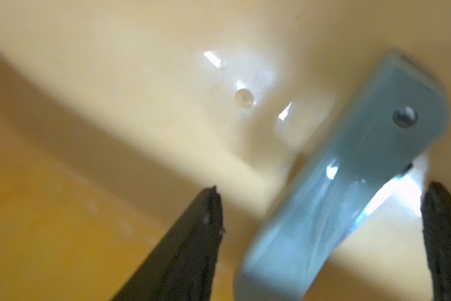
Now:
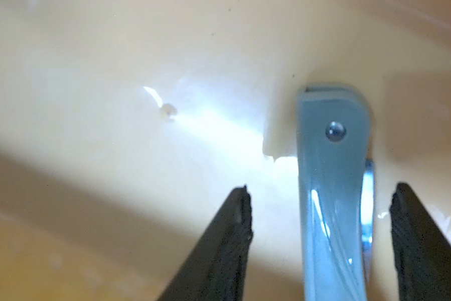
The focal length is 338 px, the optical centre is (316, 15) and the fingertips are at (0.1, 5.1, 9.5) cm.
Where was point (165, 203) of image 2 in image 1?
[237, 188]
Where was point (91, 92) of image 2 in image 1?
[163, 66]
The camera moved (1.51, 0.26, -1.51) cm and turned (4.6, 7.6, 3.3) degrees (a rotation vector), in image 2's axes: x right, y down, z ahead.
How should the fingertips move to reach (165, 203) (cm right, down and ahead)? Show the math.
In image 1: (237, 188)
Lens distortion: small
With the camera's turn undone = (237, 188) rotated by (-4.6, -7.6, -3.3) degrees = (195, 238)
Parallax in y = 238 - 203 = 35 px
Pixels from centre = 238 - 15 = 223 px
Depth = (focal length · move down - pixels from centre · move ahead) / parallax = (338 · 0.26 - 223 · (-1.51)) / 35 = (87.88 - (-336.73)) / 35 = 424.61 / 35 = 12.1 cm
Right of the camera ≈ -5.4 cm
Down from the camera ≈ 6.3 cm
Offset = (right, down, depth) - fingertips = (-5.4, 6.3, 12.1) - (0.1, 5.1, 9.5) = (-5.5, 1.2, 2.6) cm
Would closing now pinch that exact spot? no
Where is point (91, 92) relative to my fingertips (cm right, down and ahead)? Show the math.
In image 1: (163, 66)
Lens distortion: small, but non-square pixels can throw off triangulation
Estimated depth ≈ 11.5 cm
Right of the camera = (x - centre x) · depth / focal length = (91 - 316) · 11.5 / 338 = -7.7 cm
Down from the camera = (y - centre y) · depth / focal length = (92 - 15) · 11.5 / 338 = 2.6 cm
Offset = (right, down, depth) - fingertips = (-7.7, 2.6, 11.5) - (0.1, 5.1, 9.5) = (-7.8, -2.5, 2.0) cm
Would closing now pinch that exact spot? no
